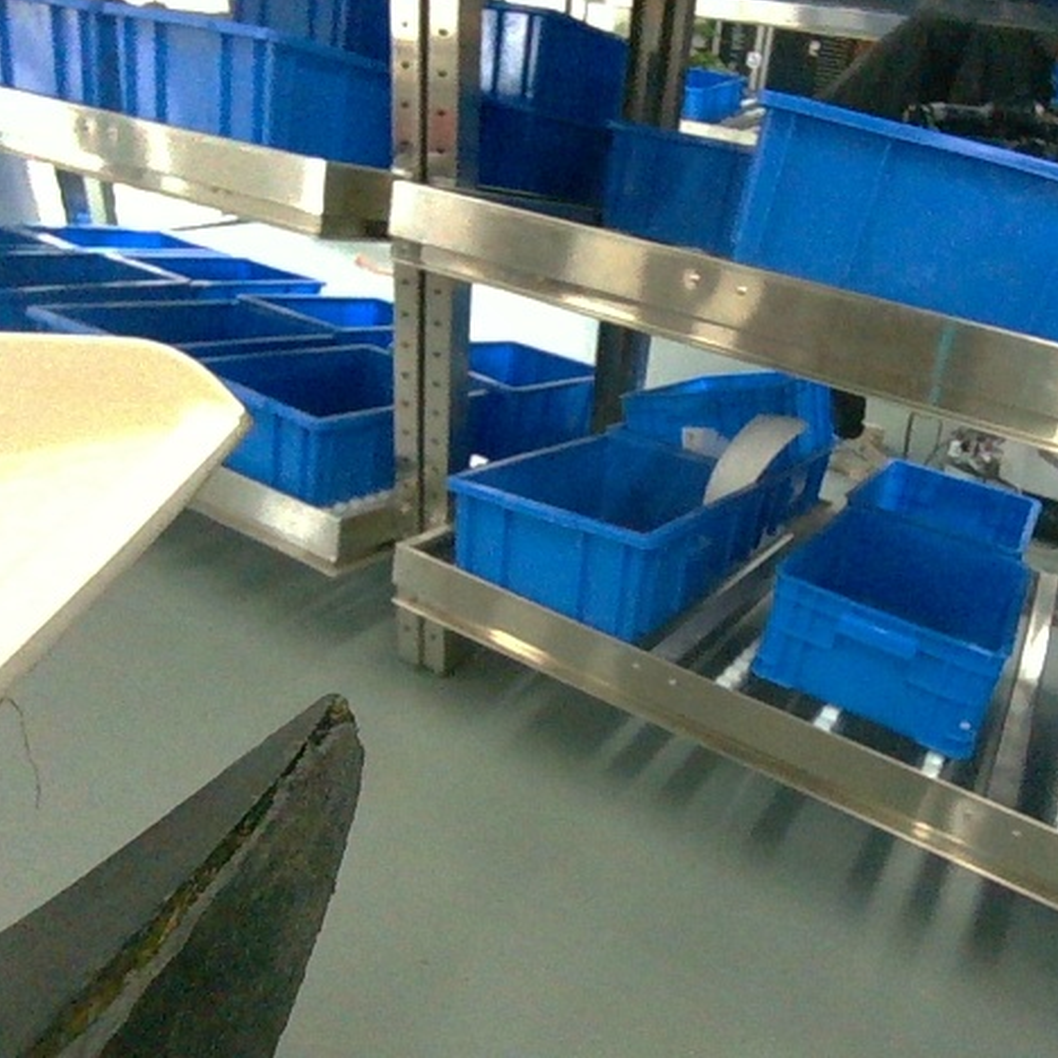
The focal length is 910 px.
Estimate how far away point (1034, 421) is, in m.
0.89
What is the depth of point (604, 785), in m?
1.52
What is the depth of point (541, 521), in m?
1.29
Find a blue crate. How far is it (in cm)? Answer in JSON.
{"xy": [864, 204], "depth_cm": 92.1}
